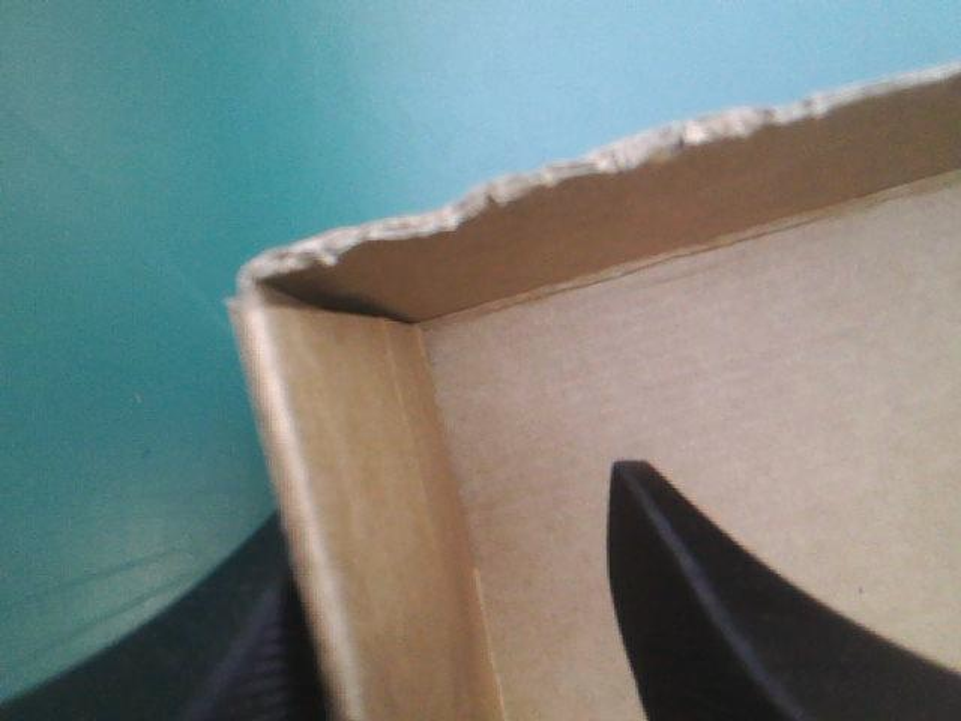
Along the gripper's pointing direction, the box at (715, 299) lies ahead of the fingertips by 6.4 centimeters.
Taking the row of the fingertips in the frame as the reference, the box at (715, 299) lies above it.
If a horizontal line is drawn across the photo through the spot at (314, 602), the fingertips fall above it.
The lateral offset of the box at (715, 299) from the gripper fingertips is 5.5 centimeters to the right.
